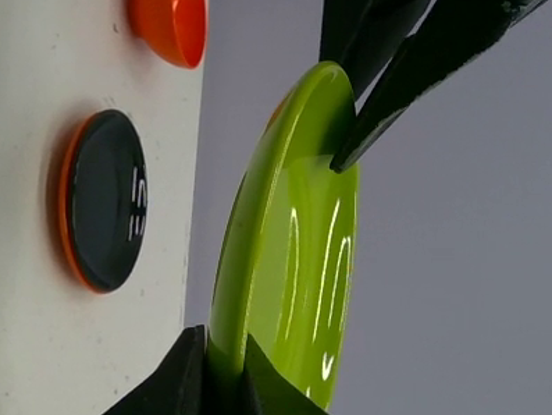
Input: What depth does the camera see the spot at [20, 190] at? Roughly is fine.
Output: about 352 mm
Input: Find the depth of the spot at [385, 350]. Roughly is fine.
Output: about 707 mm
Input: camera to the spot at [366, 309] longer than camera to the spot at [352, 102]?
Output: yes
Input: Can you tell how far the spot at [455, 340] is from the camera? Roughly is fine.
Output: about 700 mm
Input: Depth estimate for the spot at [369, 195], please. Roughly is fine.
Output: about 752 mm
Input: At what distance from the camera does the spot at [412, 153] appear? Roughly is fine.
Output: about 756 mm
